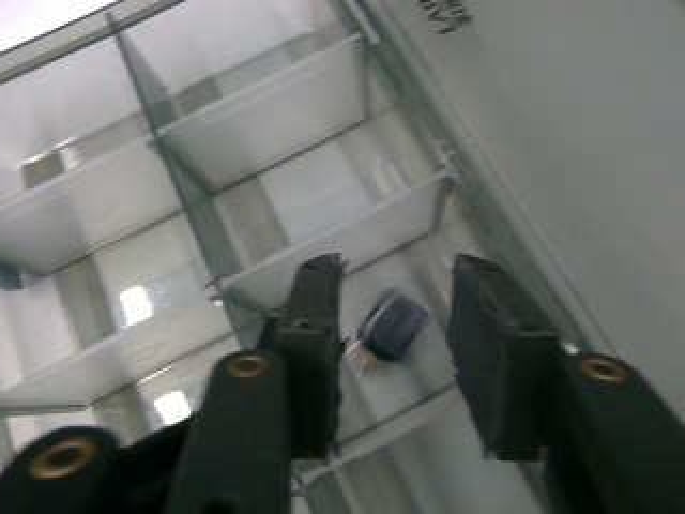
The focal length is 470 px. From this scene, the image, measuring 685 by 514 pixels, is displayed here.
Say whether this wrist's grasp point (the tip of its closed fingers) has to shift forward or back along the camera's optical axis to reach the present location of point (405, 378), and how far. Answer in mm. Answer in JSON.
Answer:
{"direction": "forward", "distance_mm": 30}

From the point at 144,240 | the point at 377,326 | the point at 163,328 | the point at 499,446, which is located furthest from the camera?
the point at 144,240

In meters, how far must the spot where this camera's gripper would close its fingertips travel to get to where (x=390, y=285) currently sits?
0.04

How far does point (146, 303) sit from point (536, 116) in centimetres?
14.9

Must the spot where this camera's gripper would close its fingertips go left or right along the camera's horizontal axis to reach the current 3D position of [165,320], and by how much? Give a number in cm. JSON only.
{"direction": "left", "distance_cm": 5.4}

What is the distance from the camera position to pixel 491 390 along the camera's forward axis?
0.08 m

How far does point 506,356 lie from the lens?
0.230 ft

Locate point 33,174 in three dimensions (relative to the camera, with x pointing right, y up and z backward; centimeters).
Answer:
(-11.6, 3.1, -17.6)

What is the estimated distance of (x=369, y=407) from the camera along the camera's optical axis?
14.1 centimetres

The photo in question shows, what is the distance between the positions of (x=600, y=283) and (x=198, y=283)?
0.13 meters

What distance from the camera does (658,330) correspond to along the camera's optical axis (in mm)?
138

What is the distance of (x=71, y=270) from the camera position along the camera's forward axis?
164 mm

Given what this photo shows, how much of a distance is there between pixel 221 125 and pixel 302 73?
0.03m

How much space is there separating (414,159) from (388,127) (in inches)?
0.60

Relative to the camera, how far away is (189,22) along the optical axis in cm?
19.1

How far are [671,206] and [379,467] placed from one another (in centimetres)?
12.4

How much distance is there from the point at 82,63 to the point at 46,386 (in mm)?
100

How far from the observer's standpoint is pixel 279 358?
7.1 cm

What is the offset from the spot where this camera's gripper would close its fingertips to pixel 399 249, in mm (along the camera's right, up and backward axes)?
(8, 9, -42)

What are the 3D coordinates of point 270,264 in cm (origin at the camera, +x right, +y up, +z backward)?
(-1.7, -0.2, -11.1)

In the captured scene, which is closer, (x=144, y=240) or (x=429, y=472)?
(x=429, y=472)

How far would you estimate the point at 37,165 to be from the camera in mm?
177

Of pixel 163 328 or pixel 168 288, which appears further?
pixel 168 288

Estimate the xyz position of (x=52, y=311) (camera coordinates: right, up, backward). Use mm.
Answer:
(-100, -19, -161)

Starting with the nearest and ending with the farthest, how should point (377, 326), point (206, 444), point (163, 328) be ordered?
1. point (206, 444)
2. point (163, 328)
3. point (377, 326)

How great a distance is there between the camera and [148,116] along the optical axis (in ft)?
0.43

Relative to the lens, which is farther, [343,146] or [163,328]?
[343,146]
